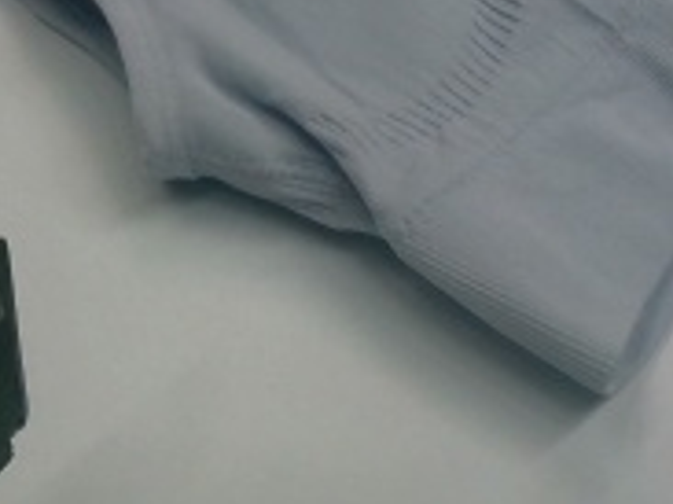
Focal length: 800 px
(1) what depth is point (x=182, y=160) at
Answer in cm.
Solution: 22.1 centimeters.
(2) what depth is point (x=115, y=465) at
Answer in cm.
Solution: 17.4 centimeters.
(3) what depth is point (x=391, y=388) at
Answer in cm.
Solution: 19.1 centimeters.
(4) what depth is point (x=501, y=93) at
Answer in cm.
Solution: 24.1 centimeters.
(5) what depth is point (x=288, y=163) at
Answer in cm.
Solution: 21.5 centimeters.
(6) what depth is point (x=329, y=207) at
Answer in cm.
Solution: 21.5 centimeters.
